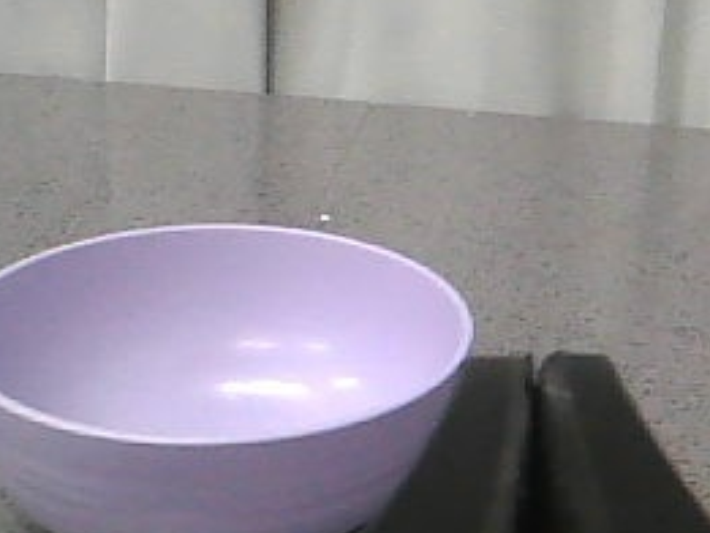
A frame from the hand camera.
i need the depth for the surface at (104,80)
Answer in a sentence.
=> The z-distance from the camera to the surface at (104,80) is 81.4 cm.
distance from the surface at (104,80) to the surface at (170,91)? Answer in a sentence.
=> A string stretched from the surface at (104,80) to the surface at (170,91) would measure 4.3 cm.
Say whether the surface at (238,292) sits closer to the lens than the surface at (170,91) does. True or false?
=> True
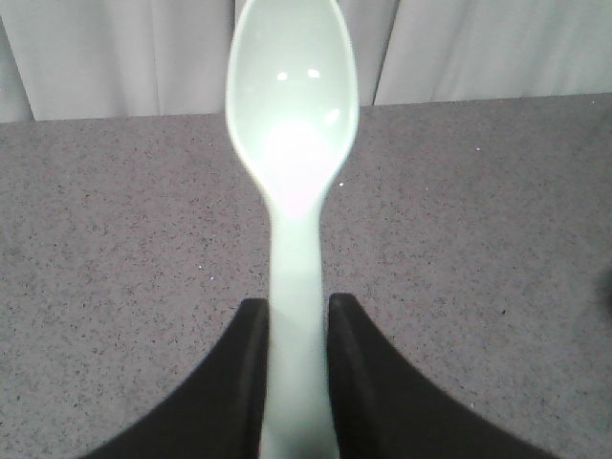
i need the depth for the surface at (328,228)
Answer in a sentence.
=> The z-distance from the camera to the surface at (328,228) is 56.1 cm.
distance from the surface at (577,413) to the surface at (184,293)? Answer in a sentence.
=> A string stretched from the surface at (577,413) to the surface at (184,293) would measure 38.5 cm.
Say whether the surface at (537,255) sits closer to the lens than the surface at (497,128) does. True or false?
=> True
